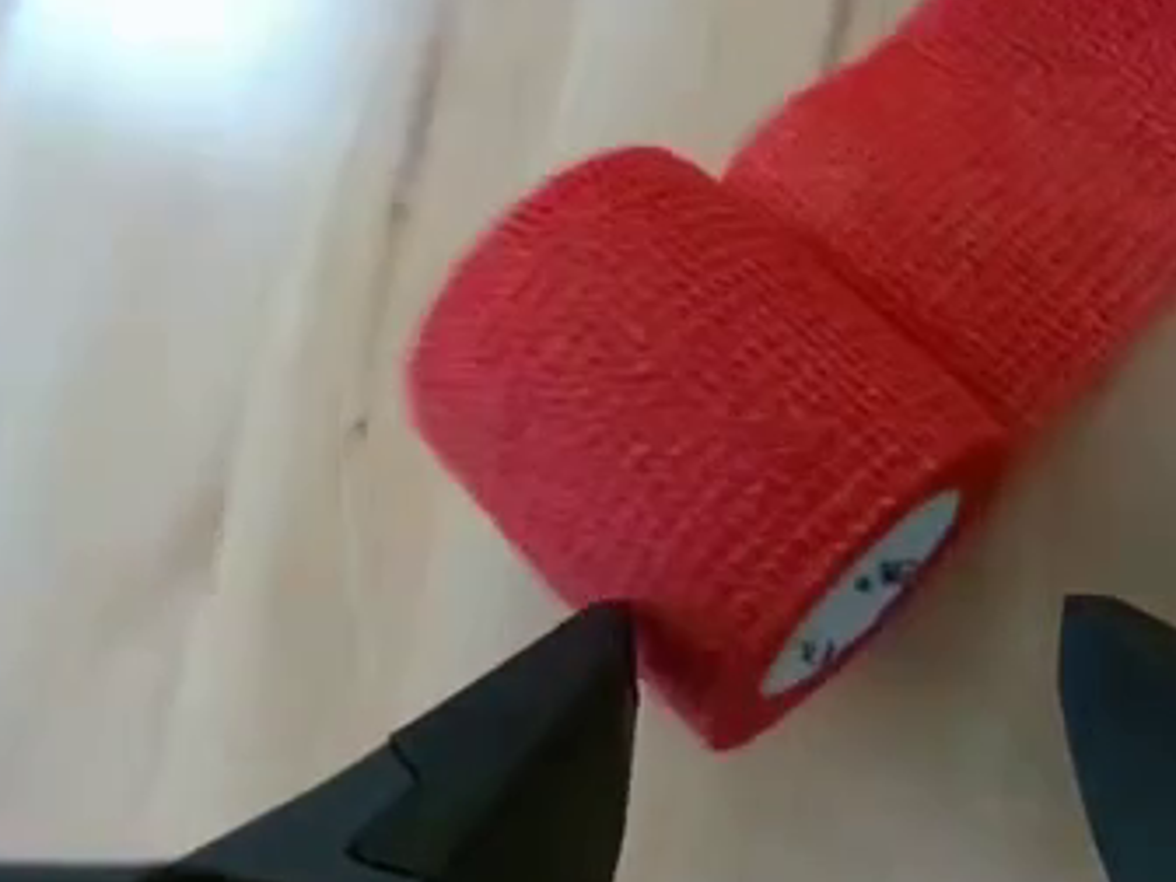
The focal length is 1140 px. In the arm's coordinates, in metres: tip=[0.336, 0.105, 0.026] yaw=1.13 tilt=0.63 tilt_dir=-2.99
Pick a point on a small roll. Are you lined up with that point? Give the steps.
Small roll: pixel (701, 435)
Where the gripper would land if lowered straight down: (859, 646)
Error right in the picture ≈ -0.011 m
Error up in the picture ≈ 0.020 m
Picture right, in the arm's axes = (cos(yaw), sin(yaw)) = (cos(1.13), sin(1.13)) = (0.427, 0.904)
Picture up, in the arm's axes = (-sin(yaw), cos(yaw)) = (-0.904, 0.427)
Move = error right × picture right + error up × picture up = -0.011 × (0.427, 0.904) + 0.020 × (-0.904, 0.427) = (-0.023, -0.001) m
New position = tip + move = (0.336, 0.105) + (-0.023, -0.001) = (0.313, 0.104) m
Length of the move = √((-0.023)² + (-0.001)²) = 0.023 m
Lined up (within 0.02 m)? 0.023 ≥ 0.02, so no
